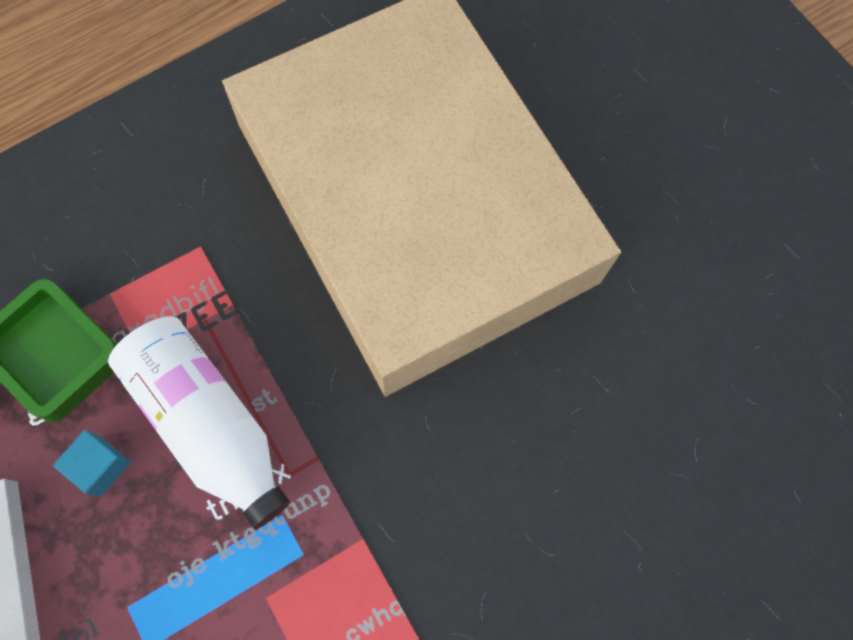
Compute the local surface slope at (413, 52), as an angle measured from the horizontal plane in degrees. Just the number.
0

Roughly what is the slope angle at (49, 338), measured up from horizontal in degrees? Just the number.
0

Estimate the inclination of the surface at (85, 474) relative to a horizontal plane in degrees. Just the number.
0

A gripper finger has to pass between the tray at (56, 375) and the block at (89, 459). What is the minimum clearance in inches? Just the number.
1.2

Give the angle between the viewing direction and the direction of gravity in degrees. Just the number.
17

